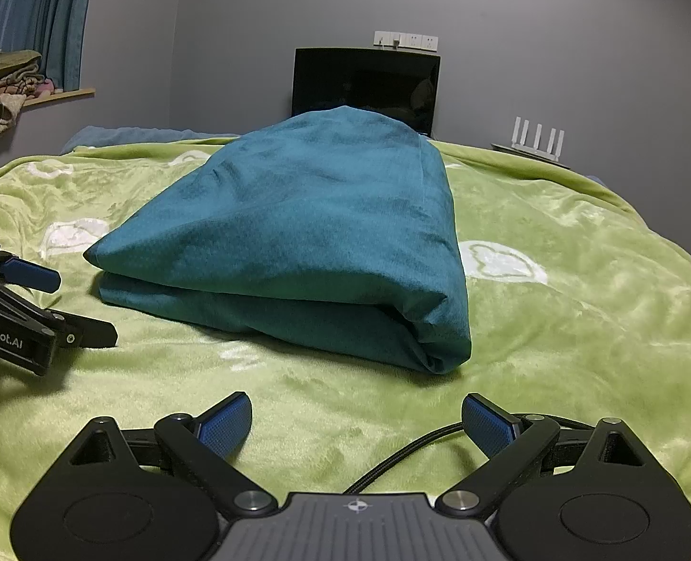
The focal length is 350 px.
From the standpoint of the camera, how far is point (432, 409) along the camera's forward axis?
0.666 feet

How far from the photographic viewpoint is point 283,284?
0.219 meters

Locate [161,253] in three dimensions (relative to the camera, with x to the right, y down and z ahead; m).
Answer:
(-0.130, -0.021, 0.233)

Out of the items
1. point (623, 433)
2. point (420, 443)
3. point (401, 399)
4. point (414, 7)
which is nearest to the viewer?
point (623, 433)

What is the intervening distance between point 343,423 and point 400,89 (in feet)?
6.064

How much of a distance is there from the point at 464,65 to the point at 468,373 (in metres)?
1.922

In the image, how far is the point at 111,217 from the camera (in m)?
0.430

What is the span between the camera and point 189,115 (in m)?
2.193

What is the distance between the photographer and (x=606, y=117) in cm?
143.0

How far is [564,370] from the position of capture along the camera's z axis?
0.218 meters

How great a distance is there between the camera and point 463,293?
9.29 inches

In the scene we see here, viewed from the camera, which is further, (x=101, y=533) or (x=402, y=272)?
(x=402, y=272)

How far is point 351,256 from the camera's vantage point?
21.4 centimetres

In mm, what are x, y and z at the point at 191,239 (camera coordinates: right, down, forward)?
(-105, -30, 232)

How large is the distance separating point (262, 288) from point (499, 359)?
0.558ft

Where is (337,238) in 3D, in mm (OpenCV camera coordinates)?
(-5, -26, 221)

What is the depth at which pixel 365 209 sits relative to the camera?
0.248 meters

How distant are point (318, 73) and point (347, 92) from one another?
19.7cm

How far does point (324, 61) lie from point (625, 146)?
1.693 m

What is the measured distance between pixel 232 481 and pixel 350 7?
2291mm

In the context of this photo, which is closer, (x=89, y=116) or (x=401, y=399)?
(x=401, y=399)

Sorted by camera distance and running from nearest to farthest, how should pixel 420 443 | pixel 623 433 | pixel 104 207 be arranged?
pixel 623 433, pixel 420 443, pixel 104 207

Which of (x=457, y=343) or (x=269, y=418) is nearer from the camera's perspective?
(x=269, y=418)
